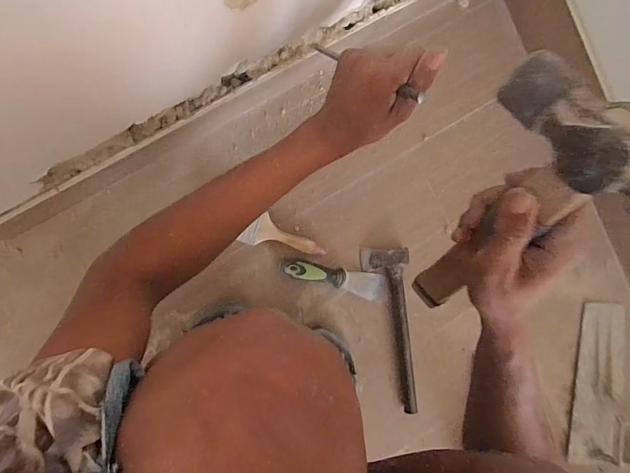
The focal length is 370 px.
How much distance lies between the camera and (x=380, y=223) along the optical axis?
0.635 metres

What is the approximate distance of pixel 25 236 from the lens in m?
0.510

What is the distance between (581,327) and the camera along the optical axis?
719mm

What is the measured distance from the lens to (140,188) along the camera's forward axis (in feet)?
1.823

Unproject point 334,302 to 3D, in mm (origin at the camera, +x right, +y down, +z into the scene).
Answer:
(31, 110, 618)

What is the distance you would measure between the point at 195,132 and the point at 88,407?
43.9 centimetres

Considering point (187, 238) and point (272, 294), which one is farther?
point (272, 294)

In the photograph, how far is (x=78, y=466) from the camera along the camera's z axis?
173 millimetres

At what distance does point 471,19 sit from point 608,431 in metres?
0.768

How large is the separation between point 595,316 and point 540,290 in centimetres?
57.8

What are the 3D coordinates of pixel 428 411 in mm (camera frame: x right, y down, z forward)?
(195, 304, 662)

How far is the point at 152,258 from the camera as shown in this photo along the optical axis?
332mm

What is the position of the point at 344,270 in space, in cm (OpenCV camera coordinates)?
(4.5, 5.5, 59.9)

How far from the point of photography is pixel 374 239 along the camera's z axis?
2.072 ft

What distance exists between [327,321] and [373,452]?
278 mm

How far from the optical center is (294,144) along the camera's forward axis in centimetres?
37.8

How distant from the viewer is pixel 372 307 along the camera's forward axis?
63.1 centimetres

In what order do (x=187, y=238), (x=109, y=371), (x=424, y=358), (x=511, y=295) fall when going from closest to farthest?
(x=109, y=371) → (x=511, y=295) → (x=187, y=238) → (x=424, y=358)

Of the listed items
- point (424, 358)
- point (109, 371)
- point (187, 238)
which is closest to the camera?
point (109, 371)

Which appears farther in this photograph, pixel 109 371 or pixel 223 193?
pixel 223 193

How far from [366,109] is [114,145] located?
30.7 cm

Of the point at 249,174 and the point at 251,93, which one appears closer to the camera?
the point at 249,174

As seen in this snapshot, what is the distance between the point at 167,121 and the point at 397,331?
477 mm
